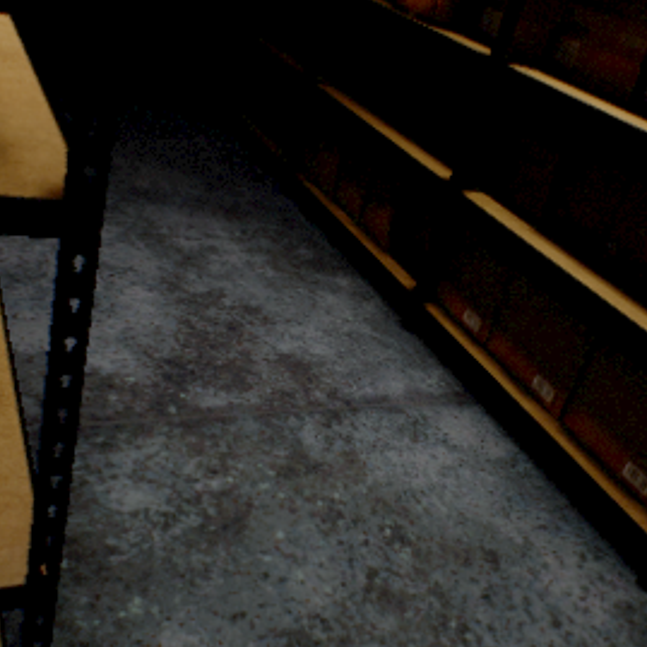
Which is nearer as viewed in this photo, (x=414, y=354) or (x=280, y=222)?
(x=414, y=354)

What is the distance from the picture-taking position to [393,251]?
3035 millimetres

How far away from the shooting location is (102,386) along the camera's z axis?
2027mm

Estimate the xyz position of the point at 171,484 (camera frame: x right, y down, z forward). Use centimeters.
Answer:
(-34, 36, 176)

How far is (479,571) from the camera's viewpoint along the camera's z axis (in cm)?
174

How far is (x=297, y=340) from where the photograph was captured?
247 cm

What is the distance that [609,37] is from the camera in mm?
2206

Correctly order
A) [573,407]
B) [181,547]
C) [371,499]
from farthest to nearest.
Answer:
[573,407]
[371,499]
[181,547]

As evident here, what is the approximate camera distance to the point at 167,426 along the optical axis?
76.4 inches

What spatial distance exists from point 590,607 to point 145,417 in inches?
45.4

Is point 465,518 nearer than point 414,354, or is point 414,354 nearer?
point 465,518

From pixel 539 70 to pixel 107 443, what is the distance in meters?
1.70

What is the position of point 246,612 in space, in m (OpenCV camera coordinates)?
(-0.14, 0.56, 1.50)

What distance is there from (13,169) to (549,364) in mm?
1844

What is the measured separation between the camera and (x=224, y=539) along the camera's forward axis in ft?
5.42

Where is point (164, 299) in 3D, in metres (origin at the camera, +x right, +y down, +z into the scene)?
(-0.50, -0.08, 2.50)

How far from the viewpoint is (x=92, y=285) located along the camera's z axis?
65cm

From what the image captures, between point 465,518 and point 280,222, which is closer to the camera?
point 465,518

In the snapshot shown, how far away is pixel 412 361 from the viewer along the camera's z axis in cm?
253

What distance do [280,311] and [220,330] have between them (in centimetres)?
28

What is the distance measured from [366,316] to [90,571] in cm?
146

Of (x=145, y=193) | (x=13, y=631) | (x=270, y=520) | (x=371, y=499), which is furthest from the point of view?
(x=145, y=193)

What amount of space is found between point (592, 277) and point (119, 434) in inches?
51.0
